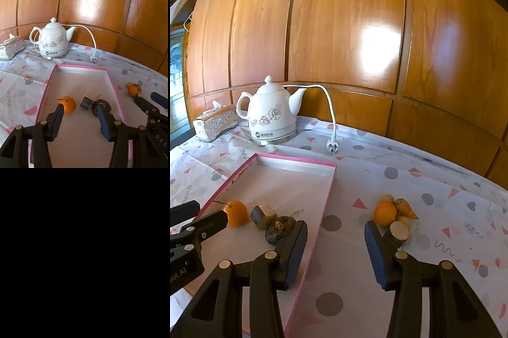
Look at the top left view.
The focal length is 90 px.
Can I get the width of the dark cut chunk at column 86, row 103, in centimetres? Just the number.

2.3

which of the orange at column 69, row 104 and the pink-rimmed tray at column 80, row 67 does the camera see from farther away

pink-rimmed tray

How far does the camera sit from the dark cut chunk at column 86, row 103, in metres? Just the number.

0.190

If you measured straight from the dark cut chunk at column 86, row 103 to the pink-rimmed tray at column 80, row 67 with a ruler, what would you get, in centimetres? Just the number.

15.2

